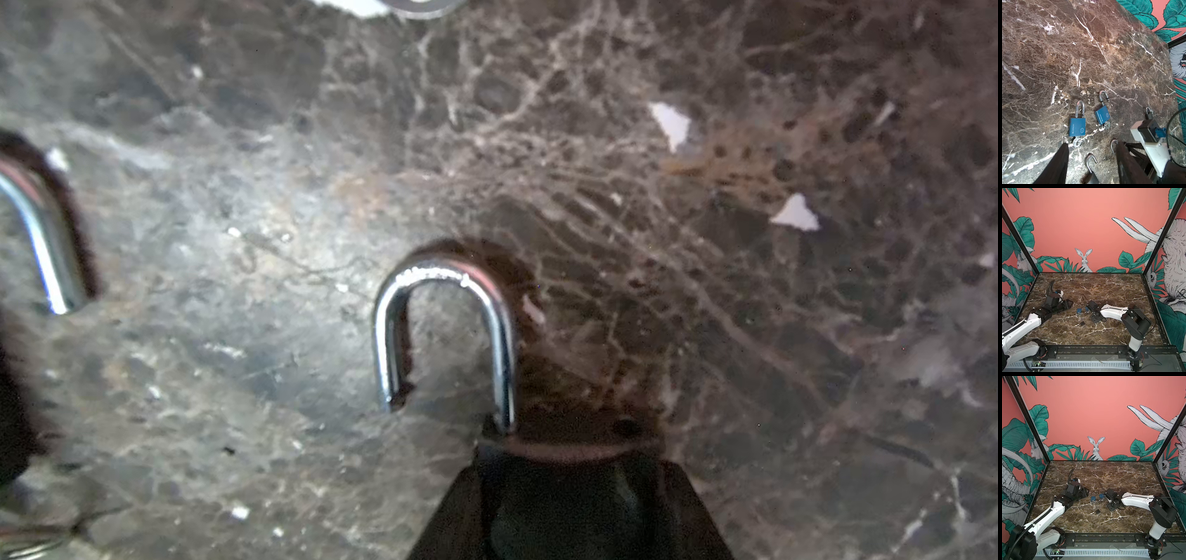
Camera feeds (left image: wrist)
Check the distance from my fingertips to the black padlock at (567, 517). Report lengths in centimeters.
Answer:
1.3 cm
